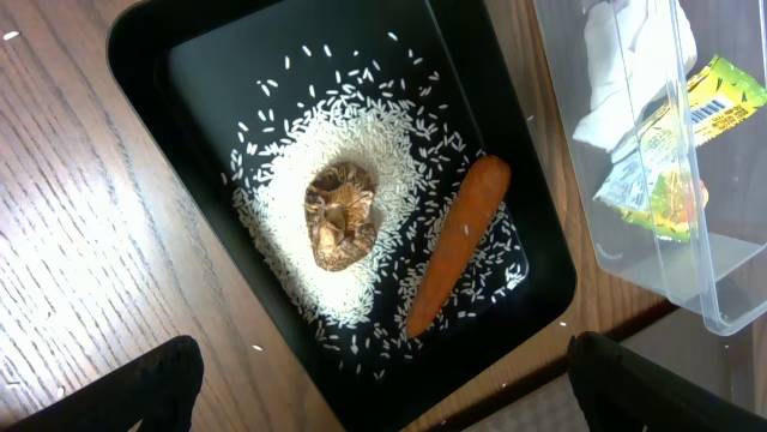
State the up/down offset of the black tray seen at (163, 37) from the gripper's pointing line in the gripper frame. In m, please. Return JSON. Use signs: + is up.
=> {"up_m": 0.068}
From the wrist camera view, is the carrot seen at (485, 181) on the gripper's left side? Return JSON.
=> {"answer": false}
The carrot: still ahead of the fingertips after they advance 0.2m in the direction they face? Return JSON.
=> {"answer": false}
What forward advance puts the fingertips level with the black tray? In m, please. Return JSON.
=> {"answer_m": 0.145}
